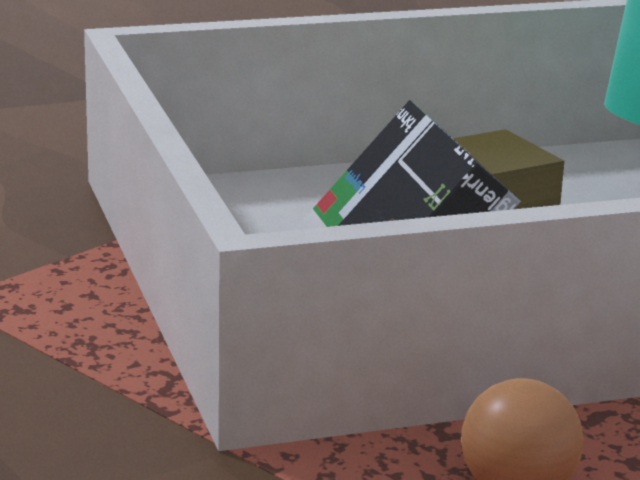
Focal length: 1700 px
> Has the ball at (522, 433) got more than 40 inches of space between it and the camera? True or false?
False
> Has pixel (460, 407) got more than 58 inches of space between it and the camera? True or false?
False
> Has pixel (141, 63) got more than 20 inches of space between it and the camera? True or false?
True
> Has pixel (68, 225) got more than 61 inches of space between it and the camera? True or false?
False
